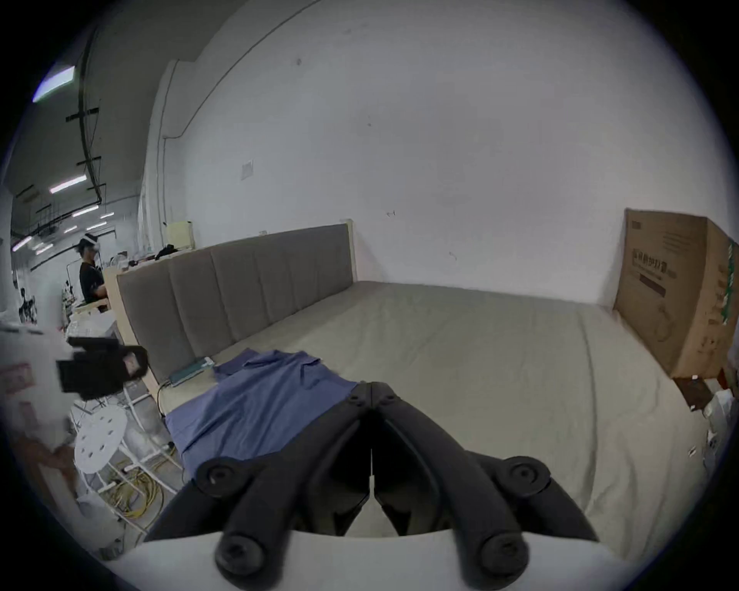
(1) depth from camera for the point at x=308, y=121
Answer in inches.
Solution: Around 45.2 in.
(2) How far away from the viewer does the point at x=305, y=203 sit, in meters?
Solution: Around 1.388 m.
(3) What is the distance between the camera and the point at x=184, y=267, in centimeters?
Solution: Around 50.7 cm.
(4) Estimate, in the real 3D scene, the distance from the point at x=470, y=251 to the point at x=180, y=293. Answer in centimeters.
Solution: Around 119.4 cm.
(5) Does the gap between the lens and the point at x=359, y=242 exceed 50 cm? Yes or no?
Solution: Yes.
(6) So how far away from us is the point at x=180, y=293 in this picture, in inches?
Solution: Around 19.7 in.
